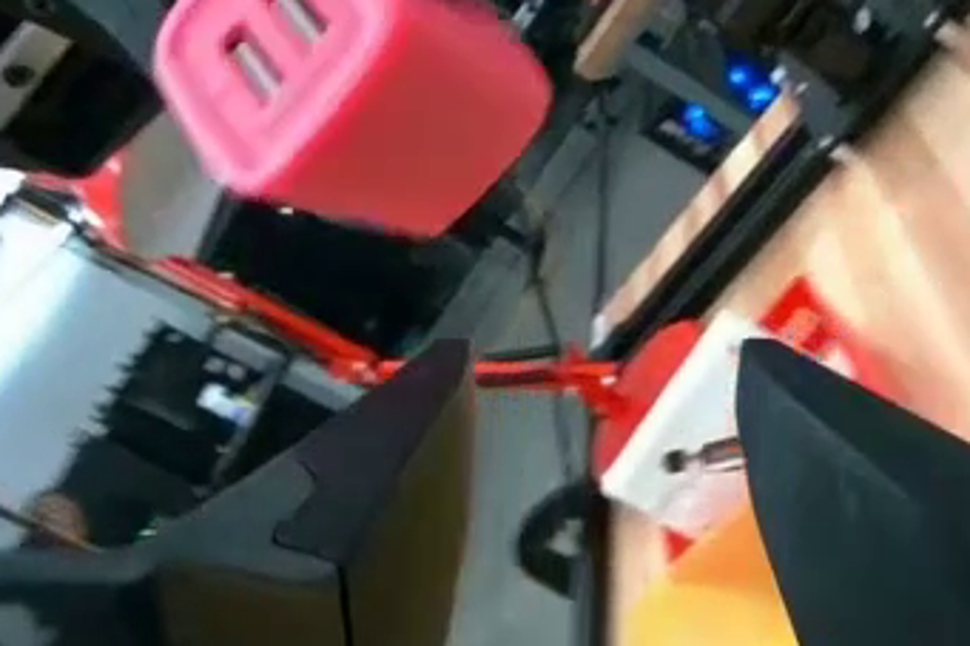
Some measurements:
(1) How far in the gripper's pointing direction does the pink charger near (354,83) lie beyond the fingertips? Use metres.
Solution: 0.007 metres
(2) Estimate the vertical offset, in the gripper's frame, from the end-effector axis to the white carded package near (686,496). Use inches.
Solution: down by 9.7 inches
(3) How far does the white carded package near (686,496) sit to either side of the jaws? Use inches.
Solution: right by 2.9 inches
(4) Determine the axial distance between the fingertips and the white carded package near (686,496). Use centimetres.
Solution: 31.2 centimetres
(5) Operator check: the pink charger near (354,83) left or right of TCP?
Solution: left
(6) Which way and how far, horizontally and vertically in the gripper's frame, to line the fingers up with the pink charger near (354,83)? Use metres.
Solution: left by 0.030 metres; up by 0.034 metres
